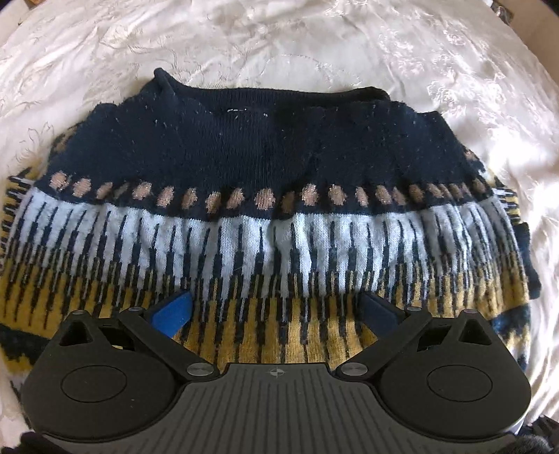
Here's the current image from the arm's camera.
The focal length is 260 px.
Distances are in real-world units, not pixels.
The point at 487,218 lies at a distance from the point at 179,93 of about 0.238 metres.
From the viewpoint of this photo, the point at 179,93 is 0.150 metres away.
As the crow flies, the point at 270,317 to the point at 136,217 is 0.088 metres.
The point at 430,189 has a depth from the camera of 0.144 metres.
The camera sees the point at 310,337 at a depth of 0.118 metres.
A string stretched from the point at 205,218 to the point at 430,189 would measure 0.138 metres.
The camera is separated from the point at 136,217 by 0.126 metres.
